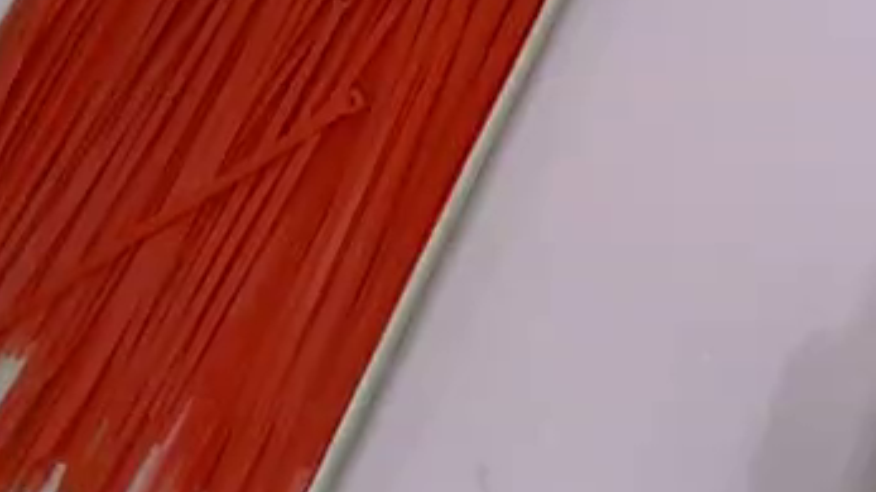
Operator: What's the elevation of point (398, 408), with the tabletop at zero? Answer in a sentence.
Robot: It's 0 in up.
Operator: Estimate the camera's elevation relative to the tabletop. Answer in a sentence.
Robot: The camera is at 13 in.
